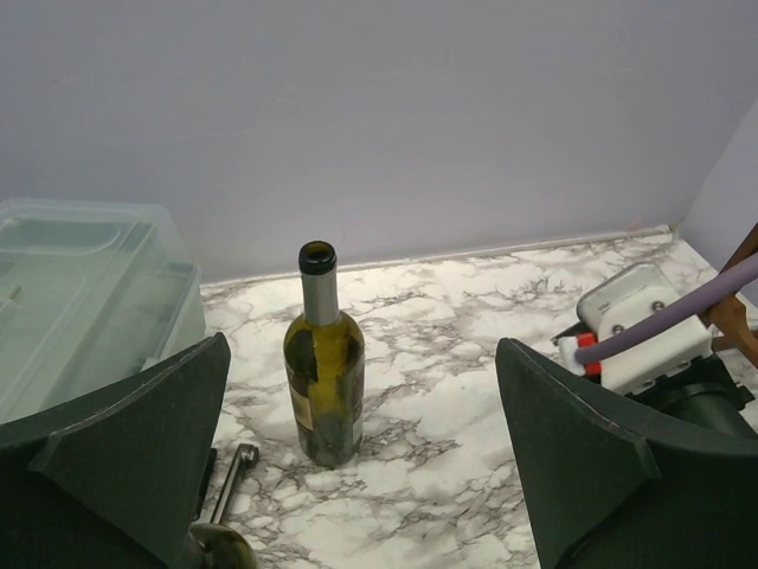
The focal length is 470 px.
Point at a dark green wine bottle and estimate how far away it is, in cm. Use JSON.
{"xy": [325, 338], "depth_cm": 39.5}
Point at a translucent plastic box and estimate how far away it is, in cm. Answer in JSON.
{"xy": [101, 302], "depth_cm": 41.8}
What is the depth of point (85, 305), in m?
0.412
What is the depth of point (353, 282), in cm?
74.8
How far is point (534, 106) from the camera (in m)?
0.661
